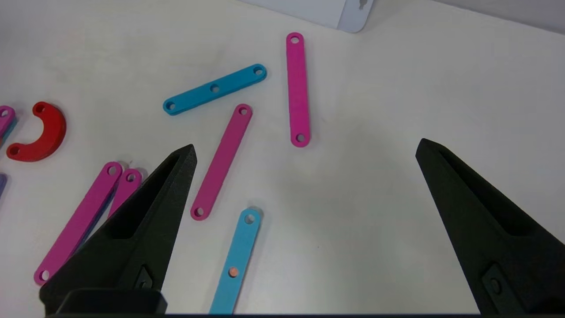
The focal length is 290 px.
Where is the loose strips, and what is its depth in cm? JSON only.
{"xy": [223, 160], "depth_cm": 29.2}
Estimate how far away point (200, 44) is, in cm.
33.0
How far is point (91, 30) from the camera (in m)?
0.34
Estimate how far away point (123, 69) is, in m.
0.33
